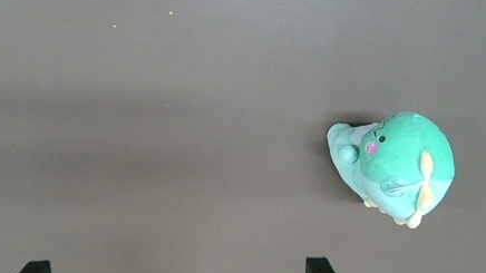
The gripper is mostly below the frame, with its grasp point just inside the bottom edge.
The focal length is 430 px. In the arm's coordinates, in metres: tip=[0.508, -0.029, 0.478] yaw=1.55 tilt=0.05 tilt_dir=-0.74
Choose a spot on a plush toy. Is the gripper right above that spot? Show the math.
Plush toy: at (397, 164)
Going straight down, the gripper lands at: (208, 99)
Error right in the picture: about 0.214 m
Error up in the picture: about -0.053 m
Picture right, in the arm's axes = (cos(yaw), sin(yaw)) = (cos(1.55), sin(1.55)) = (0.021, 1.000)
Picture up, in the arm's axes = (-sin(yaw), cos(yaw)) = (-1.000, 0.021)
Move = error right * picture right + error up * picture up = 0.214 * (0.021, 1.000) + (-0.053) * (-1.000, 0.021) = (0.057, 0.213) m
New position = tip + move = (0.508, -0.029) + (0.057, 0.213) = (0.565, 0.184) m
Length of the move = sqrt(0.057^2 + 0.213^2) = 0.220 m
Lined up (within 0.02 m)? 0.220 >= 0.02, so no
